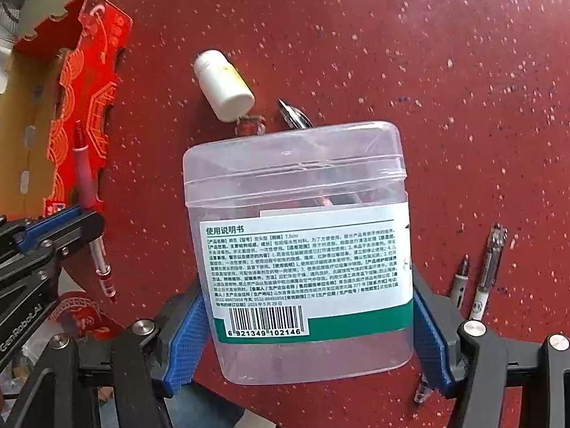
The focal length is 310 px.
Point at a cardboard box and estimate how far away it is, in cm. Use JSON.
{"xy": [62, 79], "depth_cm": 24.1}
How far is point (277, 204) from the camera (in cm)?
8.6
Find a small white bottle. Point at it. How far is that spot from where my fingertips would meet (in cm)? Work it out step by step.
Where the fingertips would meet: at (310, 270), depth ≈ 12.9 cm
Small white bottle: at (229, 97), depth ≈ 24.9 cm
Forward = object depth - fingertip depth = 24.9 - 12.9 = 12.0 cm
Right of the fingertips ≈ -6.7 cm
Down from the fingertips ≈ -11.0 cm
Straight-line distance = sqrt(forward^2 + right^2 + down^2) = sqrt(12.0^2 + (-6.7)^2 + (-11.0)^2) = 17.6 cm
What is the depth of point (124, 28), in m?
0.324
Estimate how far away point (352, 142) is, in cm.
8.9
